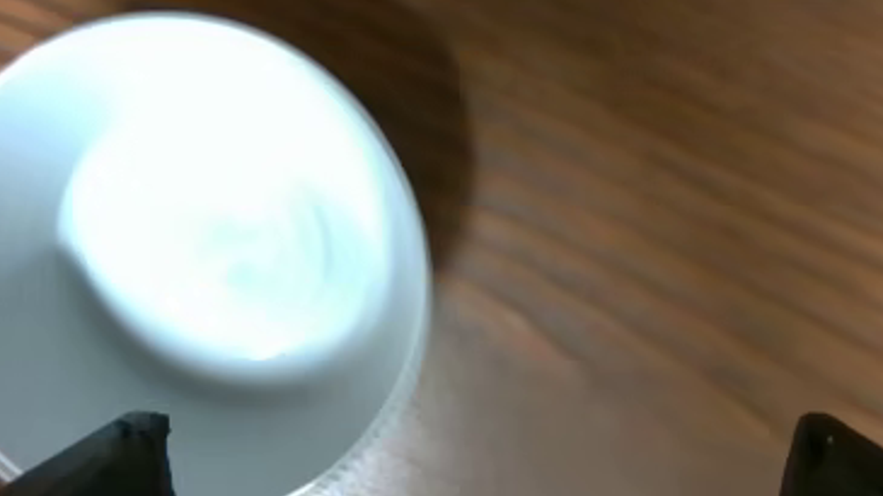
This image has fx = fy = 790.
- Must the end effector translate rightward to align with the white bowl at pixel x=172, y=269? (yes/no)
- no
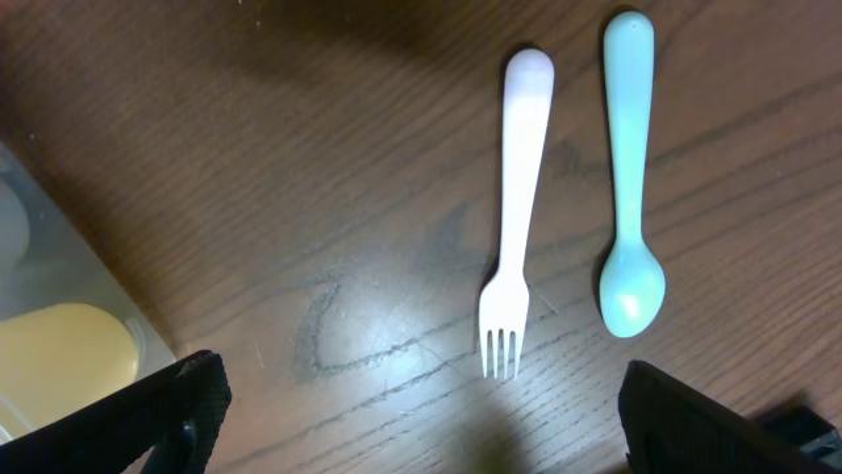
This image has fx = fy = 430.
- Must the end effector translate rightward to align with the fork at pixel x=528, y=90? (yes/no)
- yes
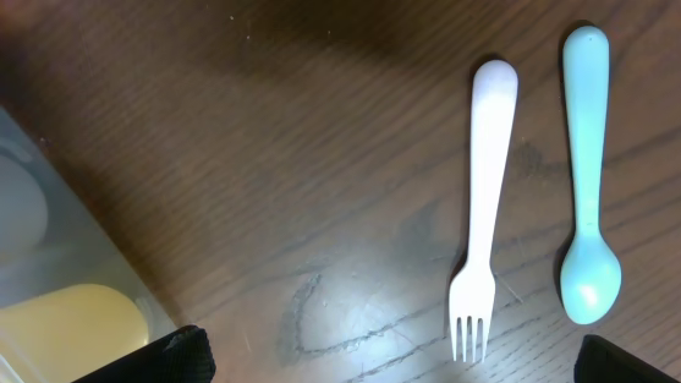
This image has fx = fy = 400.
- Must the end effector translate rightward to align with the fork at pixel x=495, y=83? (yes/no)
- yes
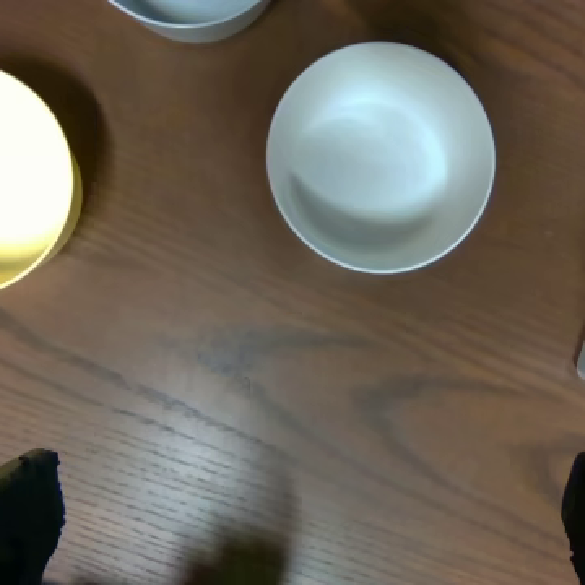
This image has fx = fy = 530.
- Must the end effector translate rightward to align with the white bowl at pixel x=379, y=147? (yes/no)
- yes
